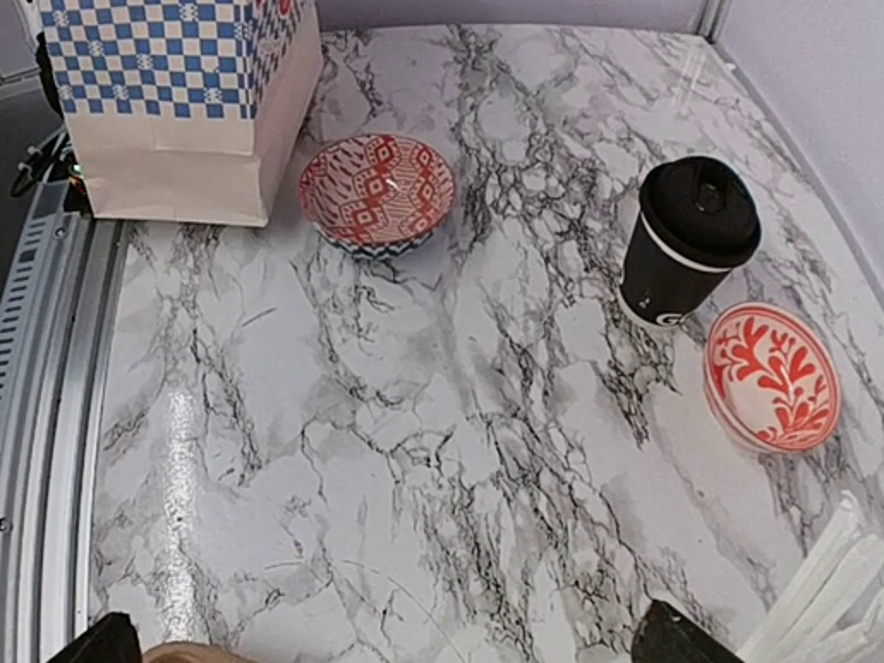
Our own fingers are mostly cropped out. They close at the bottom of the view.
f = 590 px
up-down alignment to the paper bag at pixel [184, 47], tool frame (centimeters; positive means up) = 12
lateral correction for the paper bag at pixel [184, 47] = left
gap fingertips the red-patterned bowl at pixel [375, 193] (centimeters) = 43
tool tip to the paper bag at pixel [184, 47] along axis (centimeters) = 32
